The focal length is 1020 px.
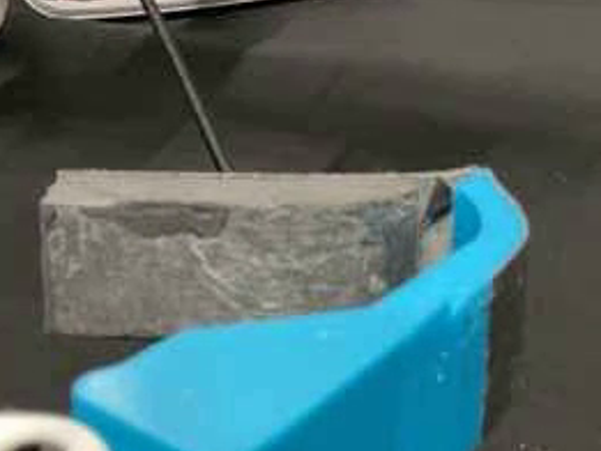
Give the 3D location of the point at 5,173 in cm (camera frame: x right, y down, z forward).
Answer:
(-13.6, -2.5, 48.4)

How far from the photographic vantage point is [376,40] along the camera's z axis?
23.03 inches

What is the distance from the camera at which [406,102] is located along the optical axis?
0.519 m

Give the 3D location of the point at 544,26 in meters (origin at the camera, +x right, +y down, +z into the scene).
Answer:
(0.143, -0.116, 0.587)

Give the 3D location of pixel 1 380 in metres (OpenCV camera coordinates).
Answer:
(-0.102, 0.052, 0.368)

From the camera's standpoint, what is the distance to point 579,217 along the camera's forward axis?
0.427m

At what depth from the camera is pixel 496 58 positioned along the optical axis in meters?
0.556

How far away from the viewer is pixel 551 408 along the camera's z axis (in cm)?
34.0

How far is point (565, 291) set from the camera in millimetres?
387

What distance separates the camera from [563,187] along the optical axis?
44.5 cm

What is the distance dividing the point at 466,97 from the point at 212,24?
178 mm

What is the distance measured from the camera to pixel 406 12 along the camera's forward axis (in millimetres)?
618

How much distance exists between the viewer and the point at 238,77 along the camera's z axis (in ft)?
1.822
